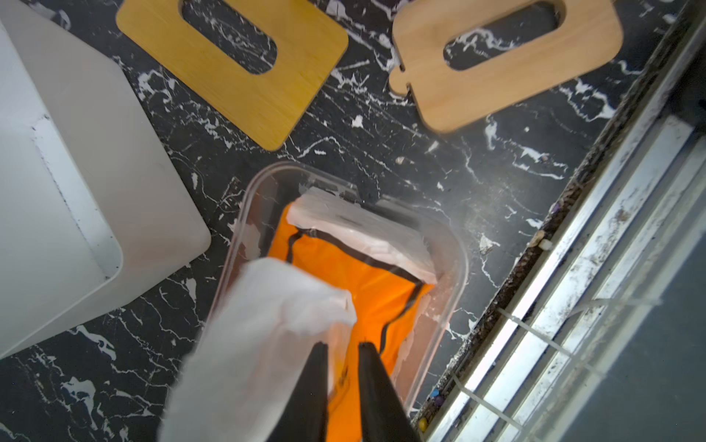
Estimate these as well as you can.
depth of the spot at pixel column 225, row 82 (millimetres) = 230
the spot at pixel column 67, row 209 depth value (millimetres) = 250
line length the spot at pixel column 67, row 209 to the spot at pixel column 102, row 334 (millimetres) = 124
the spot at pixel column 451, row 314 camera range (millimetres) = 222
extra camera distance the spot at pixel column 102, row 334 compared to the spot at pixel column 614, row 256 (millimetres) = 39
